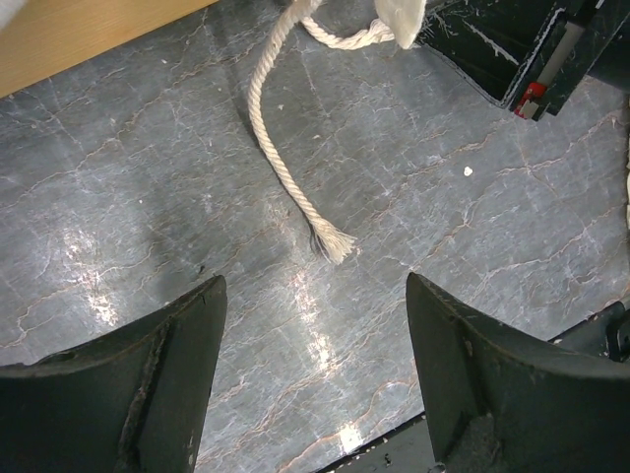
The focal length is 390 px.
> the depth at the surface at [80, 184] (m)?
0.184 m, roughly.
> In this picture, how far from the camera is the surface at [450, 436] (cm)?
Depth: 10.2 cm.
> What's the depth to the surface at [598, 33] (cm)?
I'd estimate 15.3 cm.
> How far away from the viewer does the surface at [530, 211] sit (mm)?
It's about 289 mm away.
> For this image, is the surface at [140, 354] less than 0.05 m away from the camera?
No.
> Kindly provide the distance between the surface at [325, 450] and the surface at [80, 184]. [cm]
The distance is about 20.7 cm.
